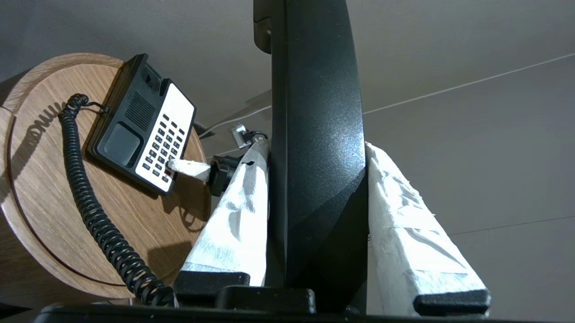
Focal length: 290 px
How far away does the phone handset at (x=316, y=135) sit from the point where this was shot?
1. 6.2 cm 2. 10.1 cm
2
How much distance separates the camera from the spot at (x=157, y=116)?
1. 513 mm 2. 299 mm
1
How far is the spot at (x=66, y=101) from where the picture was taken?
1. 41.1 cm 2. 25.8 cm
1
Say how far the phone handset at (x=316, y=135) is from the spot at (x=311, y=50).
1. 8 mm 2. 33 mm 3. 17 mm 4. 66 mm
2
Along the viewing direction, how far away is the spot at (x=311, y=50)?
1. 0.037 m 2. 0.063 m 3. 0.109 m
3
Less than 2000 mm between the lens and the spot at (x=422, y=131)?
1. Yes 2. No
1
